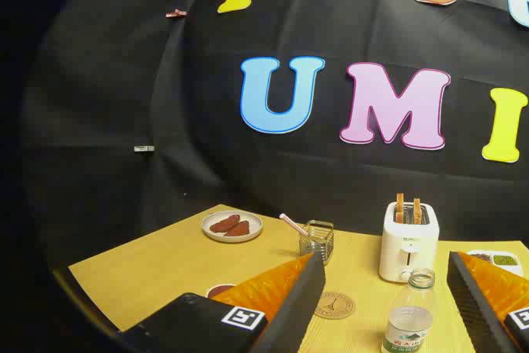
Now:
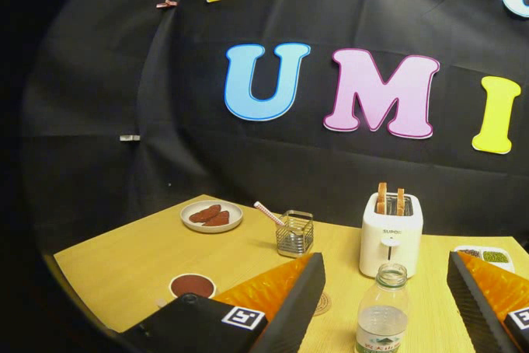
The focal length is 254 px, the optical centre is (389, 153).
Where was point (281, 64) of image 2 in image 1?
[296, 77]
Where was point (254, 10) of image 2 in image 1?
[266, 22]
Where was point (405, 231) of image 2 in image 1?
[423, 238]
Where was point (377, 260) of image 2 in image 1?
[397, 266]
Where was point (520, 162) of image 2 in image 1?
[528, 170]
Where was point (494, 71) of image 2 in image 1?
[502, 82]
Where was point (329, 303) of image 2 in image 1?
[354, 306]
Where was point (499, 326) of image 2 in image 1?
on the gripper
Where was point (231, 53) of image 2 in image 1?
[245, 66]
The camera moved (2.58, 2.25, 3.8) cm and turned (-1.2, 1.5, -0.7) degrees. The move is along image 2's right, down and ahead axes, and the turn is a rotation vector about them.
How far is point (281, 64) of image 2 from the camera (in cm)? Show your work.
Same point in image 1: (296, 77)
Lens distortion: too large to triangulate
Estimated depth ≈ 76.4 cm
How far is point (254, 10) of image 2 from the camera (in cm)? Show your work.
Same point in image 1: (266, 22)
Lens distortion: too large to triangulate
Estimated depth ≈ 73.8 cm
